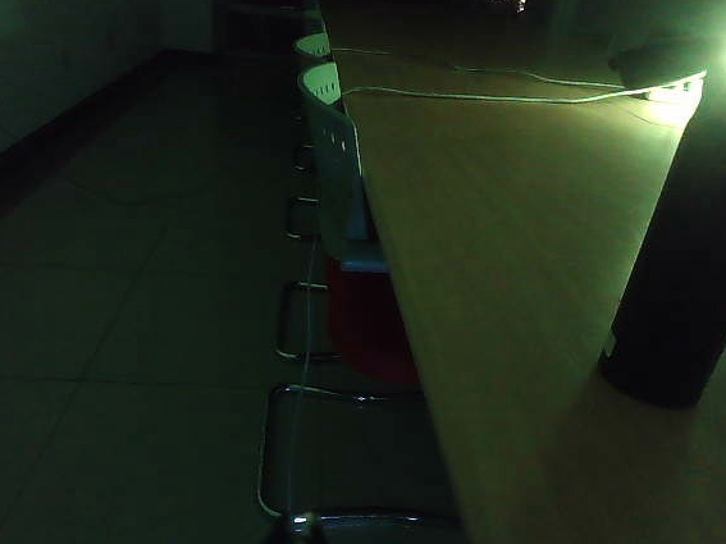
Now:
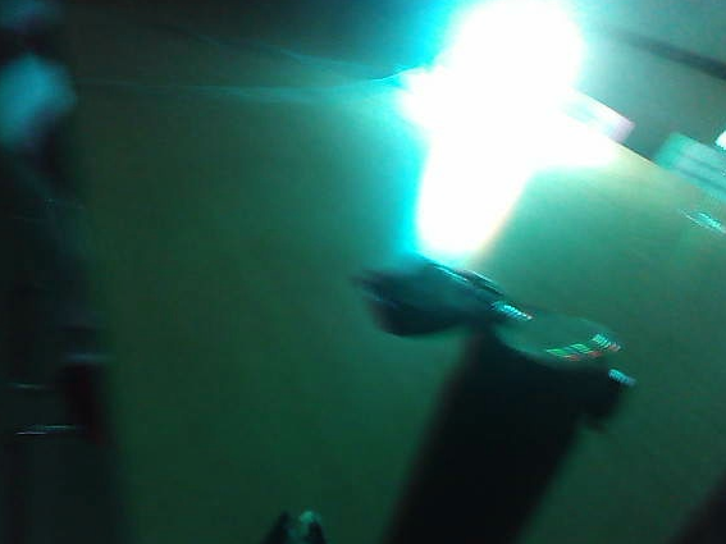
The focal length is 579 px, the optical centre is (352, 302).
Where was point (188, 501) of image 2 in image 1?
[439, 286]
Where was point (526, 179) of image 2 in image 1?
out of view
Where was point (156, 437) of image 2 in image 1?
[415, 254]
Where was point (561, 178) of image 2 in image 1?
out of view
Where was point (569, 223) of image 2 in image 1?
out of view
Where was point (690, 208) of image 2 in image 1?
out of view
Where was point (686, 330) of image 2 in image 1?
out of view
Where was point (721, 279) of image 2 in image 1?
out of view
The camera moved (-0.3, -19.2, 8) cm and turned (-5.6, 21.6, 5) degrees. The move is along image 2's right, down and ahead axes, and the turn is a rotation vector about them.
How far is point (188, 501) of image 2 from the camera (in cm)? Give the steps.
In image 1: (439, 286)
Lens distortion: small
With the camera's turn undone = (439, 286) rotated by (5.6, -21.6, -5) degrees = (213, 230)
Disparity in y = 230 - 501 = -271 px
Pixels from centre = 230 - 302 = -72 px
Depth = (focal length · move down - pixels from centre · move ahead) / disparity = (579 · (-19.2) - (-72) · 8) / (-271) = (-11116.8 - (-576)) / (-271) = -10540.8 / (-271) = 38.9 cm
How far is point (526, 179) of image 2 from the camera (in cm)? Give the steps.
In image 1: out of view, so can't triangulate
Estimated depth ≈ 105.8 cm
